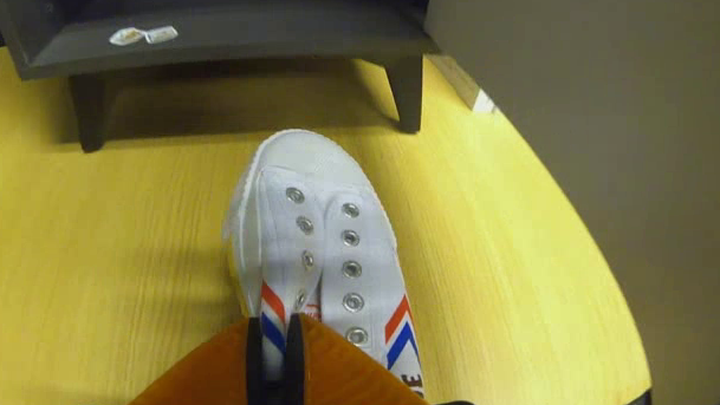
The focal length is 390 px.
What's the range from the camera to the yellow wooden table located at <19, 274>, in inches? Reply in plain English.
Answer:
Relative to the camera, the yellow wooden table located at <19, 274> sits at a depth of 9.2 in.
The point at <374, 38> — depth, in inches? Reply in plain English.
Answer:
The point at <374, 38> is at a depth of 11.0 in.
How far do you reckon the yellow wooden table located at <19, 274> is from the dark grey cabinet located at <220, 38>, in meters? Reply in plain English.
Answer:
In the real scene, the yellow wooden table located at <19, 274> and the dark grey cabinet located at <220, 38> are separated by 0.291 m, point to point.
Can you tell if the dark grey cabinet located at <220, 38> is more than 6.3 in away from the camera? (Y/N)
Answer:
Y
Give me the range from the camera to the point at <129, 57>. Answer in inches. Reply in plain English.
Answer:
The estimated depth of the point at <129, 57> from the camera is 9.2 in.
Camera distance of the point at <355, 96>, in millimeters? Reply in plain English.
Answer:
Measured from the camera, the point at <355, 96> is 434 mm away.
